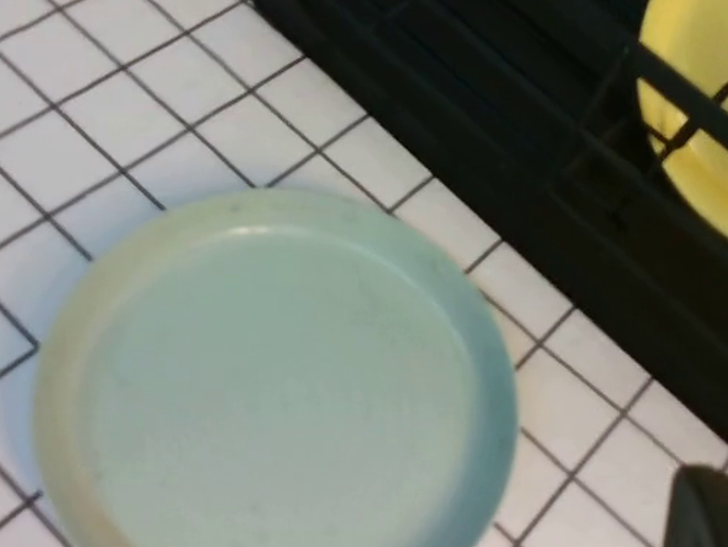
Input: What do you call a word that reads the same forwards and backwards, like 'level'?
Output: A word like that is called a palindrome.
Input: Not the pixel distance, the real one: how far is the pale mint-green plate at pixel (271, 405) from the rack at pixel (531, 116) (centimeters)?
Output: 20.5 cm
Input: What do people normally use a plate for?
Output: Serving and eating food
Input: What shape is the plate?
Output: The plate is round with a raised rim.
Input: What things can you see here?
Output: A plate, a black rack, something yellow, a checked surface and a dark gripper tip
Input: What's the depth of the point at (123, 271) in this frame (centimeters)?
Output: 37.3 cm
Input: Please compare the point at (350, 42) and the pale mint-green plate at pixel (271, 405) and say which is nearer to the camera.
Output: The pale mint-green plate at pixel (271, 405)
